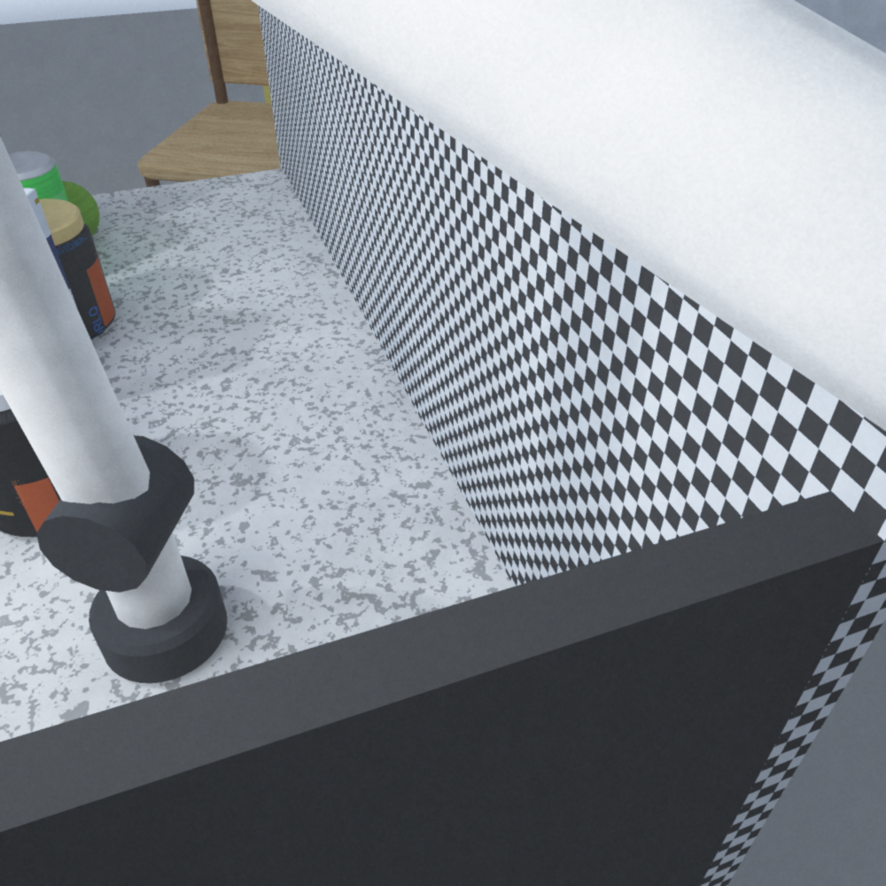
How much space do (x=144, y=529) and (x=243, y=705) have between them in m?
0.245

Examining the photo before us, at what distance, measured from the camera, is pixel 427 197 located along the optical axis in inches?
19.65

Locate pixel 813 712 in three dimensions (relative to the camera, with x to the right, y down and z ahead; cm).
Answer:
(12.6, 9.2, 27.0)

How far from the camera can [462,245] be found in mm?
460

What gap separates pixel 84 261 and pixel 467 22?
66.4cm

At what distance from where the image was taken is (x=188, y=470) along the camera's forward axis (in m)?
0.433

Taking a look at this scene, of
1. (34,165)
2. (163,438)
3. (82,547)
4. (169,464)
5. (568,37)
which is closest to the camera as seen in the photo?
(568,37)

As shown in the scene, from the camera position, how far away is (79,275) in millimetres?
694

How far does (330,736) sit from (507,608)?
5.0 cm

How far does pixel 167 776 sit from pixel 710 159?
150 mm

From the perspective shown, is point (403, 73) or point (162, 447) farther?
point (162, 447)

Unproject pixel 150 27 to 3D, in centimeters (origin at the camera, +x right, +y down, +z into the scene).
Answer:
(-155.1, -219.9, 421.0)

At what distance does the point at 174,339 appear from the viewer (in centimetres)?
73.5

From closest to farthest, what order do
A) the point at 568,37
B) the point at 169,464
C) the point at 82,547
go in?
the point at 568,37 < the point at 82,547 < the point at 169,464

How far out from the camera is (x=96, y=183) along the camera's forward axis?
2676mm

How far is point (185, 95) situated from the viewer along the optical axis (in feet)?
11.068

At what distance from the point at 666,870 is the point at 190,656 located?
276mm

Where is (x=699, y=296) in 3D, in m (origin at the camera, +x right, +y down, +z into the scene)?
(0.041, -0.024, 0.128)

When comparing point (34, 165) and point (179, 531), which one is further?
point (34, 165)

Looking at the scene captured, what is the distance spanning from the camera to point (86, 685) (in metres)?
0.462

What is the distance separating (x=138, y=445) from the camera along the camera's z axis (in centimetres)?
41.7

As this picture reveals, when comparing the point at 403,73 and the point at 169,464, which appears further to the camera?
the point at 169,464

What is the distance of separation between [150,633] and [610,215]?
1.318 ft
